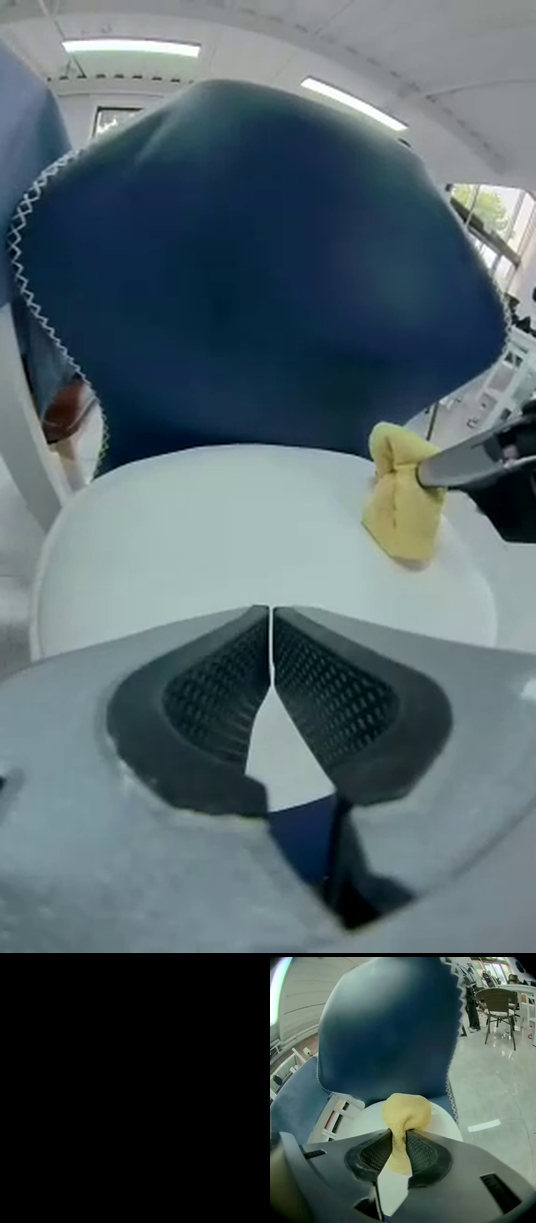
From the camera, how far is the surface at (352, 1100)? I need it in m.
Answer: around 0.41m
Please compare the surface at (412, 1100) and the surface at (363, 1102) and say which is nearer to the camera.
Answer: the surface at (412, 1100)
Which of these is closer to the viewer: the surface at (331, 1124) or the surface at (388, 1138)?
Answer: the surface at (388, 1138)
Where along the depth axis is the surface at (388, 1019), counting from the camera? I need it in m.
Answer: around 0.08m
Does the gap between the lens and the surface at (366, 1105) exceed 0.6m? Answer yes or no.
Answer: no
